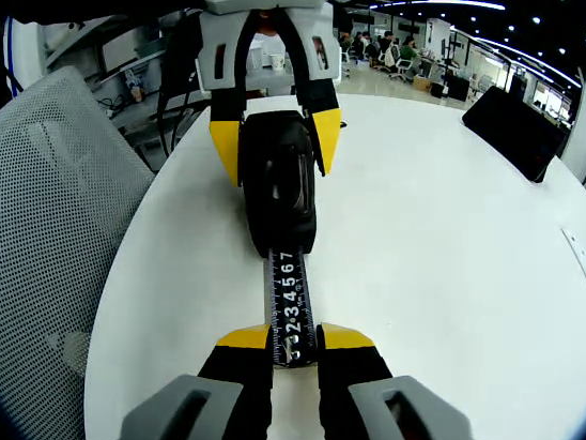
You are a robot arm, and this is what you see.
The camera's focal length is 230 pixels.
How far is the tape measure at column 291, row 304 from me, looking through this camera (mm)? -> 125 mm.
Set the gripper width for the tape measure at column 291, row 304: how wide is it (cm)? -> 2.3 cm.
